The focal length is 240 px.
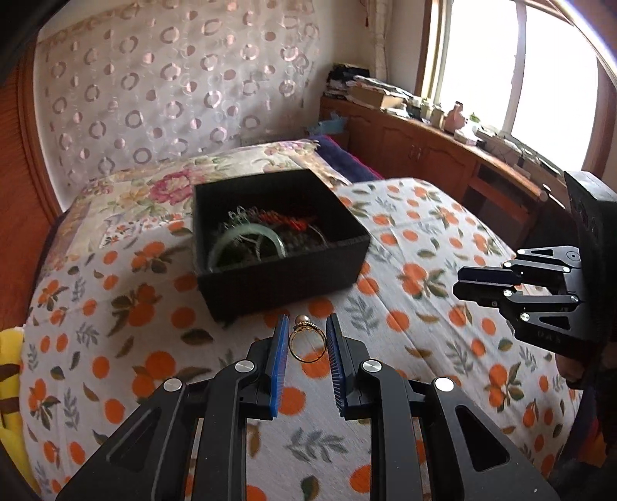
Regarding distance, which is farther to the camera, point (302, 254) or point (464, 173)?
point (464, 173)

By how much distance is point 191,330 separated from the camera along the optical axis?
165 mm

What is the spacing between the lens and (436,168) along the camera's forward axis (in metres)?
1.167

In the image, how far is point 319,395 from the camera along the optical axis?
141 millimetres

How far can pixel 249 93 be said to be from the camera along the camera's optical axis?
1507 millimetres

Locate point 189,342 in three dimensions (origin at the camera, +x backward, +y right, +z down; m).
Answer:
(-0.158, -0.091, 0.061)

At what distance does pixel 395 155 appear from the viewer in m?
1.397

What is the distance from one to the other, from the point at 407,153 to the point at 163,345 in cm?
157.5

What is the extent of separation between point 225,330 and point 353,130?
1884mm

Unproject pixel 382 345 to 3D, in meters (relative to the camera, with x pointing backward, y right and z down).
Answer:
(-0.170, 0.058, 0.064)

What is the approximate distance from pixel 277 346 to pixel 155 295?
15.6 cm

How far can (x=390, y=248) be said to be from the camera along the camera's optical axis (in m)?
0.250

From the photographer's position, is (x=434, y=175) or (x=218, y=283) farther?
(x=434, y=175)

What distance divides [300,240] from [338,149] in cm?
113.9

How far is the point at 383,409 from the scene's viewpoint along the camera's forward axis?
0.057 metres

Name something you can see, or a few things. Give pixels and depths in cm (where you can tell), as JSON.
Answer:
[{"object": "floral cloth", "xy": [161, 184], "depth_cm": 86.3}, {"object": "pale green bangle", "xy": [246, 241]}, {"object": "orange-print tablecloth", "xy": [420, 301], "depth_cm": 20.2}, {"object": "open black box", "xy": [282, 277], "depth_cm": 16.2}, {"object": "bright window", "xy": [512, 73]}, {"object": "gold ring", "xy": [307, 343]}]

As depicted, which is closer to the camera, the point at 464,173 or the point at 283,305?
the point at 283,305

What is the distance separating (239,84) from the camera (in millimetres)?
1415
